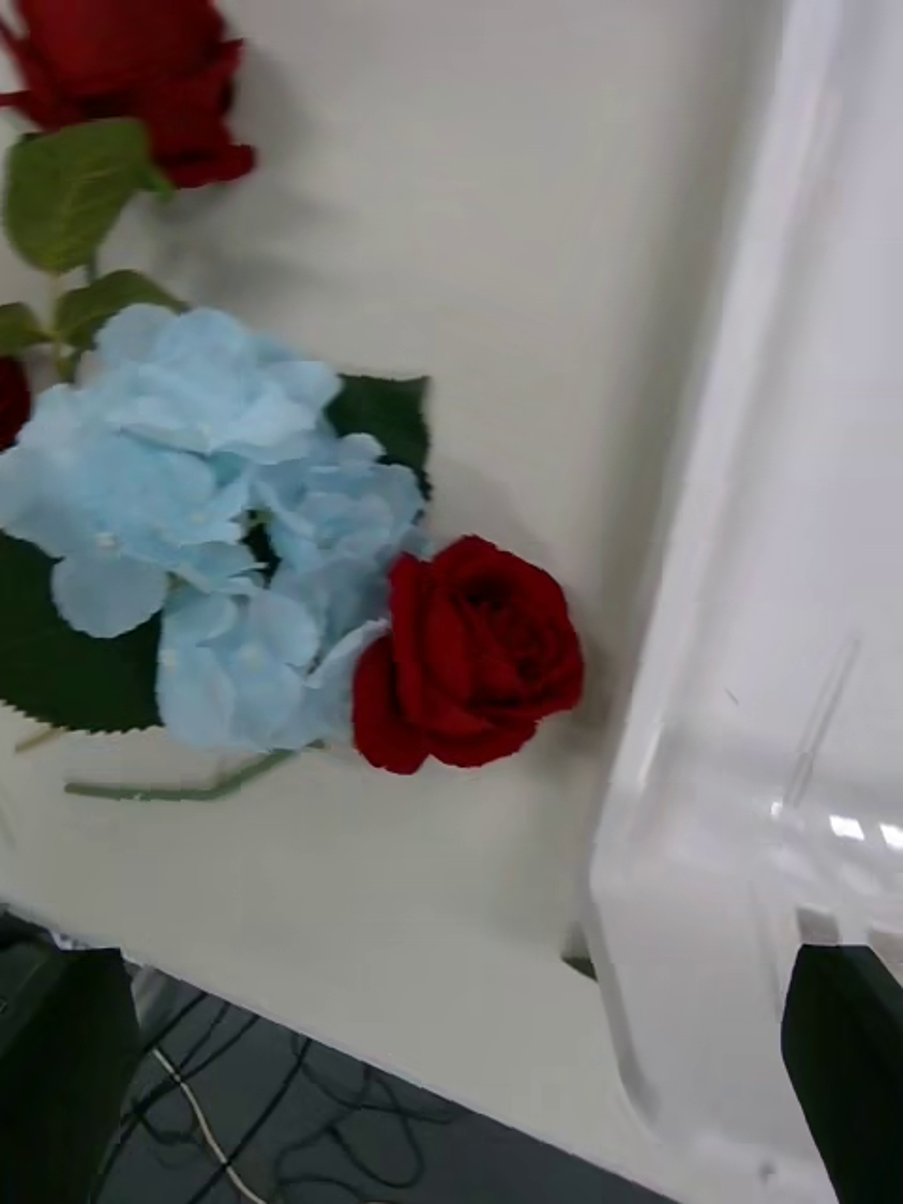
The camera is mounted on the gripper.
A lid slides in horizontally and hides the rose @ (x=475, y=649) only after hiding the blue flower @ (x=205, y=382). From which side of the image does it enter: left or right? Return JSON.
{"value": "left"}
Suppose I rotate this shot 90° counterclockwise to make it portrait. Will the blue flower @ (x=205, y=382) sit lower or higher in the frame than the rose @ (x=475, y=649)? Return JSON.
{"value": "lower"}
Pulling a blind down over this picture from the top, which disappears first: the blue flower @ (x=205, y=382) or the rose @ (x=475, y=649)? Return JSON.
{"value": "the blue flower"}
